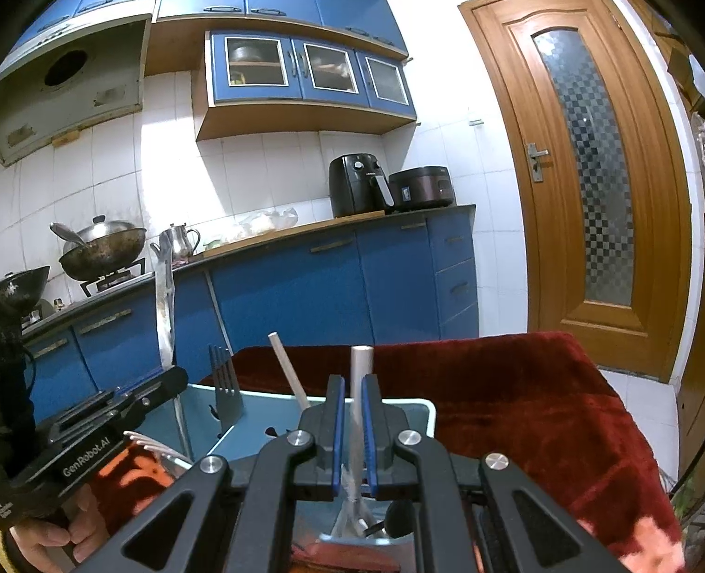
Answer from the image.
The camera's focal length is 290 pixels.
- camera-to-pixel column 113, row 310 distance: 47.4 centimetres
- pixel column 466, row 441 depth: 20.5 centimetres
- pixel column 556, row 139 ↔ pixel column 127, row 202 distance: 178.2 centimetres
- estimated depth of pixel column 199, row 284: 61.3 centimetres
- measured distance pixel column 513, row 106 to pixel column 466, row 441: 139.3 centimetres
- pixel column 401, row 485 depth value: 6.1 centimetres
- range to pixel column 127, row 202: 82.9 centimetres
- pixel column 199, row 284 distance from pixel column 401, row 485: 67.1 centimetres
